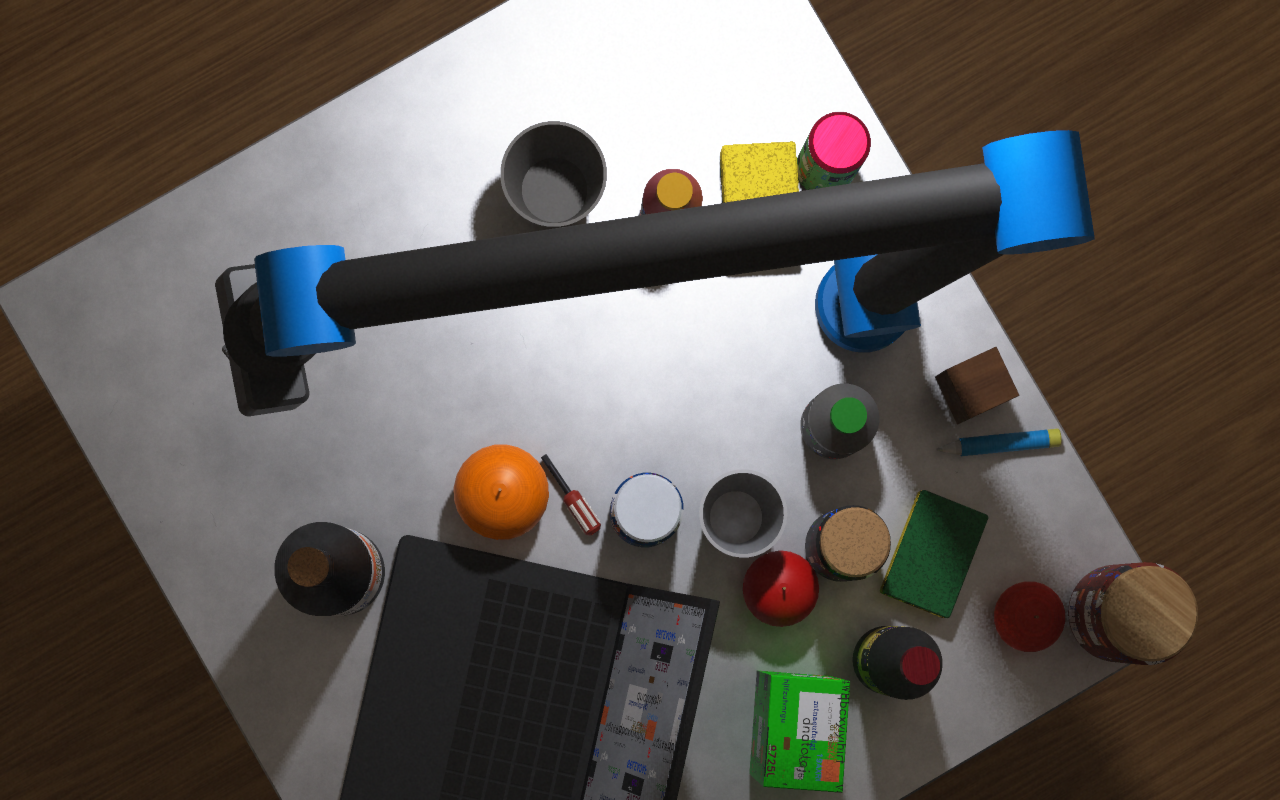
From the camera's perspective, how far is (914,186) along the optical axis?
5.775 feet

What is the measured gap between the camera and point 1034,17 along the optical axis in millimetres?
3276

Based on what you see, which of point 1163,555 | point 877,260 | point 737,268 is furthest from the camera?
point 1163,555

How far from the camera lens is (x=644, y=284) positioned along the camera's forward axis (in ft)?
6.01

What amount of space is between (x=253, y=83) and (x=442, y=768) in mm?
1227

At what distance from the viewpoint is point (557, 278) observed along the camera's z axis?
6.020 feet

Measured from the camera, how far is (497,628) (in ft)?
7.54

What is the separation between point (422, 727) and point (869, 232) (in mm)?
740

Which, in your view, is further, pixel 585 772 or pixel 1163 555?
pixel 1163 555

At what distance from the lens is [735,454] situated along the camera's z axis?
7.641 ft

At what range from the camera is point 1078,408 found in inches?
127.50

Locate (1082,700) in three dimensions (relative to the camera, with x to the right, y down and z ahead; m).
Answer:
(0.538, 0.365, 3.211)

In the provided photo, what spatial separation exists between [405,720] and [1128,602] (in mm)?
627

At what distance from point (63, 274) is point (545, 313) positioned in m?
0.43

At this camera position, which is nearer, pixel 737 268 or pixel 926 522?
pixel 737 268

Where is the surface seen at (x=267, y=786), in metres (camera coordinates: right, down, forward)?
(-0.448, 0.465, 3.177)

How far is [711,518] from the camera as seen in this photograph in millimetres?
2320
